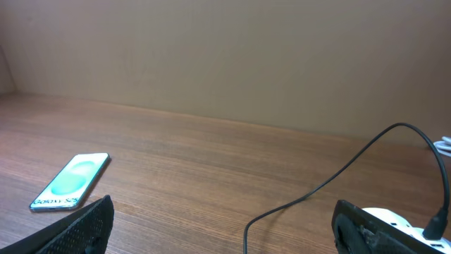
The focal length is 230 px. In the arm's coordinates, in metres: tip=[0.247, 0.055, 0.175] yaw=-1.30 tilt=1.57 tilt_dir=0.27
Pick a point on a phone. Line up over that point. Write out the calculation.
Phone: pixel (61, 196)
Going straight down, the gripper lands: below the image
Error right in the image ≈ -0.246 m
Error up in the image ≈ 0.197 m
Image right, in the arm's axes = (cos(yaw), sin(yaw)) = (cos(-1.30), sin(-1.30)) = (0.267, -0.964)
Image up, in the arm's axes = (-sin(yaw), cos(yaw)) = (0.964, 0.267)
Move = error right × image right + error up × image up = -0.246 × (0.267, -0.964) + 0.197 × (0.964, 0.267) = (0.124, 0.290) m
New position = tip + move = (0.247, 0.055) + (0.124, 0.290) = (0.371, 0.345) m
Distance to move = √(0.124² + 0.290²) = 0.315 m
Lined up to begin with (within 0.02 m)? 0.315 ≥ 0.02, so no
